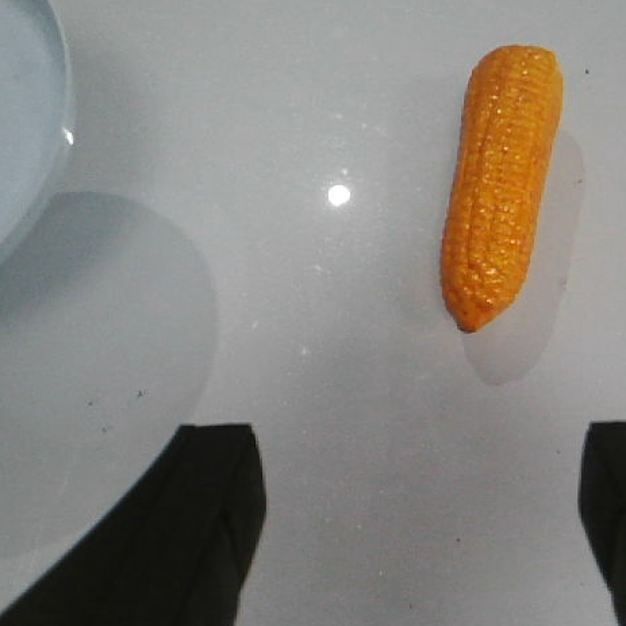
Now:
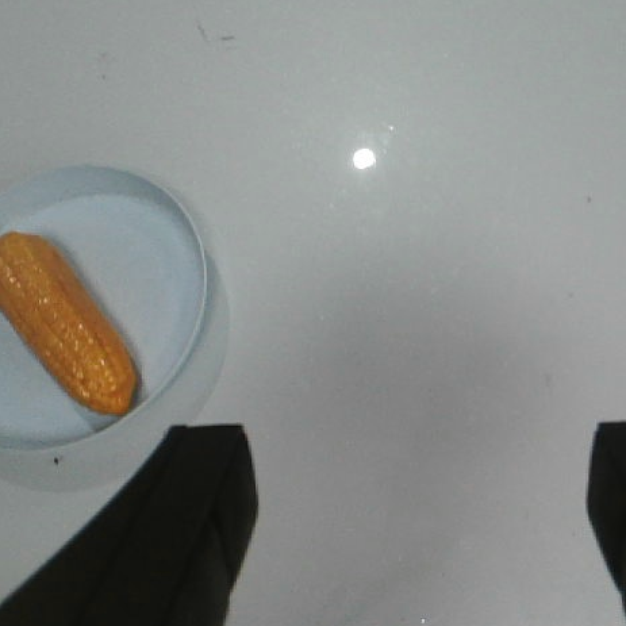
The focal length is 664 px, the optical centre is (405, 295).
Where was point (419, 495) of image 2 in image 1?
[419, 435]
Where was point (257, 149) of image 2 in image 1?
[189, 68]
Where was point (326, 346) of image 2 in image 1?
[287, 274]
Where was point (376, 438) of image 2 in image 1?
[358, 374]
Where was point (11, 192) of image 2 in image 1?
out of view
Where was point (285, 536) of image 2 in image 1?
hidden
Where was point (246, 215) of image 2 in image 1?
[181, 140]
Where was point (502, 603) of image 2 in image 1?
[540, 558]
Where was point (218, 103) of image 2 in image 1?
[141, 25]
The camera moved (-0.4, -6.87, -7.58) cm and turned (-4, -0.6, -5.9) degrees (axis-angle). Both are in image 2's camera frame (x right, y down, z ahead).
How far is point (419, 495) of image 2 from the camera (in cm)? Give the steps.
Same point in image 1: (419, 435)
Lens distortion: small
With the camera's turn undone = (419, 435) rotated by (4, 0.6, 5.9) degrees = (414, 388)
Disparity in y = 388 − 495 = -107 px
Pixels from centre = 388 − 295 = 93 px
Depth = (focal length × move down − pixels from centre × move ahead) / disparity = (664 × (-6.87) − 93 × (-7.58)) / (-107) = (-4561.68 − (-704.94)) / (-107) = -3856.74 / (-107) = 36.0 cm
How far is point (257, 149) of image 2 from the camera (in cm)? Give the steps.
Same point in image 1: (189, 68)
Lens distortion: small
With the camera's turn undone = (189, 68) rotated by (4, 0.6, 5.9) degrees = (218, -6)
Disparity in y = -6 − 149 = -155 px
Pixels from centre = -6 − 295 = -301 px
Depth = (focal length × move down − pixels from centre × move ahead) / disparity = (664 × (-6.87) − (-301) × (-7.58)) / (-155) = (-4561.68 − 2281.58) / (-155) = -6843.26 / (-155) = 44.2 cm
